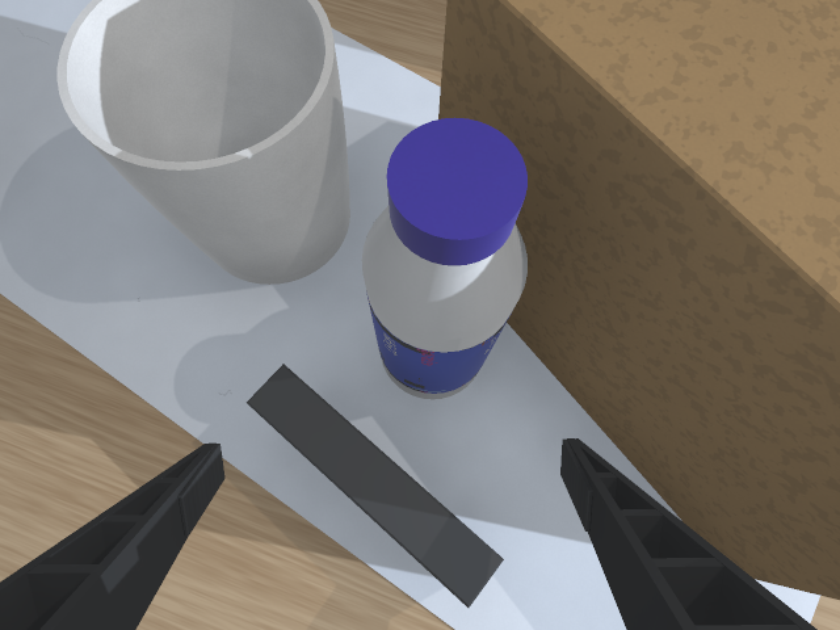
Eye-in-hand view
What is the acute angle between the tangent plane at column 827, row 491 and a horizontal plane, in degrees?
90 degrees
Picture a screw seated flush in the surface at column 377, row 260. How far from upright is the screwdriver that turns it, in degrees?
69 degrees
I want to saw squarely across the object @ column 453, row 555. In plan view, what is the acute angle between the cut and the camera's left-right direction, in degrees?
53 degrees
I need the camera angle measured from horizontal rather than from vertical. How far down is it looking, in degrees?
71 degrees
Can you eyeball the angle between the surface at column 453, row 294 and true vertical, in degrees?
22 degrees
